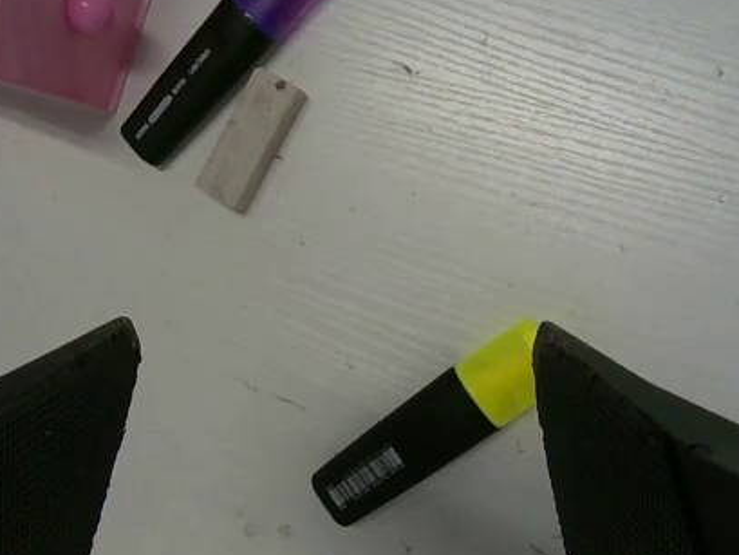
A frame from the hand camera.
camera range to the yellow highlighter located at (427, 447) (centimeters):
25.6
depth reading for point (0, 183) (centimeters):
32.2
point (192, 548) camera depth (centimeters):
29.9
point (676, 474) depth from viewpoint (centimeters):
8.3
